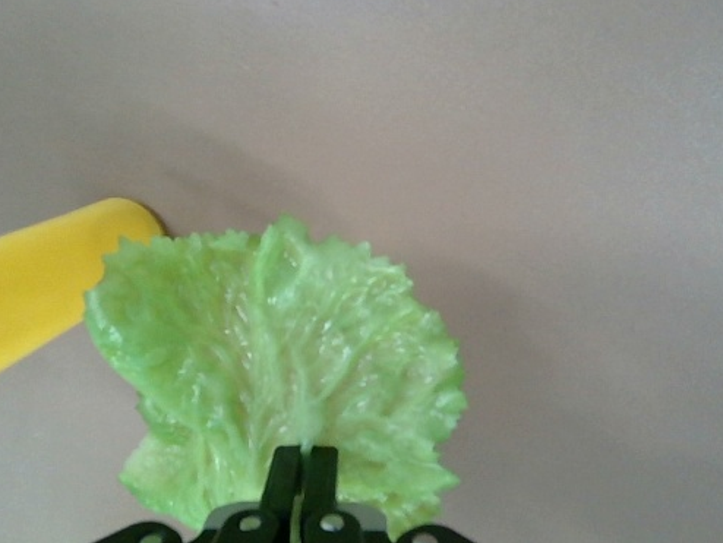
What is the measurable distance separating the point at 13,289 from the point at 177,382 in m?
0.089

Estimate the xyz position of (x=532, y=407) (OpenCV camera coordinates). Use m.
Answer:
(0.085, 0.068, 0.283)

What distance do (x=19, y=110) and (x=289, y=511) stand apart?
0.265 metres

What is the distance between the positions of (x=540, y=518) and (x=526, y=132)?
202 millimetres

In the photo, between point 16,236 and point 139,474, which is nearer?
point 139,474

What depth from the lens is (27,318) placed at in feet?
0.682

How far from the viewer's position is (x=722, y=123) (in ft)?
0.751

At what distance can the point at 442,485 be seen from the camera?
0.502 feet

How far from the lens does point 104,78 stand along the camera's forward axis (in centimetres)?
27.3

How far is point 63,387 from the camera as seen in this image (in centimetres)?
34.0

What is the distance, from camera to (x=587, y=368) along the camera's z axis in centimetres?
27.1

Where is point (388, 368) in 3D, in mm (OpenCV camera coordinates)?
(7, 26, 153)

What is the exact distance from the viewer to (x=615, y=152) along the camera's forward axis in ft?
0.786

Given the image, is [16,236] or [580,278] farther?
[580,278]

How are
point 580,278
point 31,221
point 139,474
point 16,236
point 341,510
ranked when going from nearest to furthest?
point 341,510
point 139,474
point 16,236
point 580,278
point 31,221

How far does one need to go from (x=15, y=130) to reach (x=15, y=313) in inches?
5.45

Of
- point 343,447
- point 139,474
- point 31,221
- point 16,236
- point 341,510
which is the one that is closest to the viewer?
point 341,510

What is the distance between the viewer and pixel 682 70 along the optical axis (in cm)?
22.6

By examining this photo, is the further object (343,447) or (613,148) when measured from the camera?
(613,148)

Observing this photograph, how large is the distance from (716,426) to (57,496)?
39.4cm

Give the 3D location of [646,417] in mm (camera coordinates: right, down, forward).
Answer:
(137, 70, 273)

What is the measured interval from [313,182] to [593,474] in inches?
8.00

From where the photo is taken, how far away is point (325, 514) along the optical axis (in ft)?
0.394
